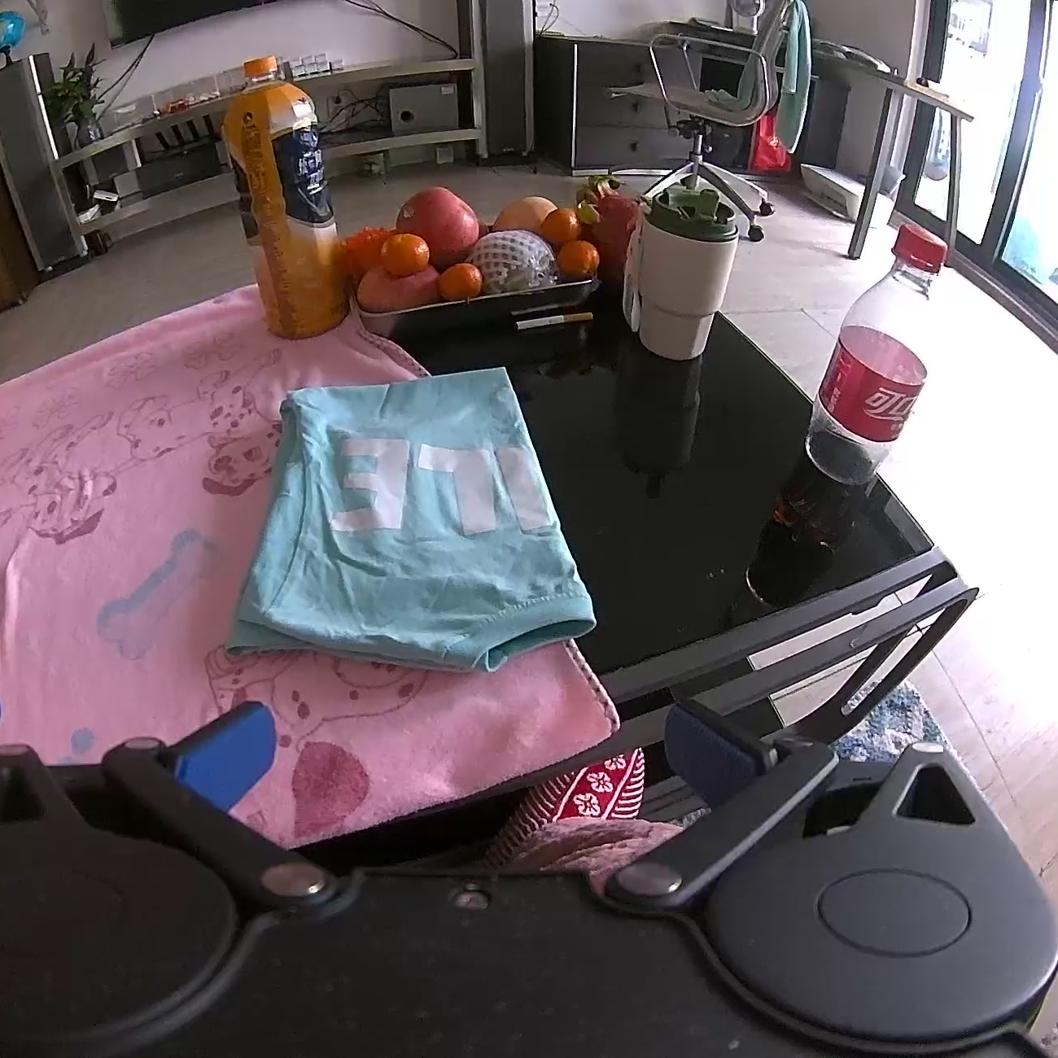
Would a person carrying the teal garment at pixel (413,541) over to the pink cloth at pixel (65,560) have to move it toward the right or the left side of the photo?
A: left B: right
A

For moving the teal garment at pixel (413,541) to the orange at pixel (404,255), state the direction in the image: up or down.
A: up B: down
A

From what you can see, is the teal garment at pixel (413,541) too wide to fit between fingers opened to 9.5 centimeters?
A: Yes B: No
A

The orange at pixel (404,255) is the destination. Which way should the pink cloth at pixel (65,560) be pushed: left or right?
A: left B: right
B

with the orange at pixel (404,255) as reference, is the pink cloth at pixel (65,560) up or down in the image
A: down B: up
A

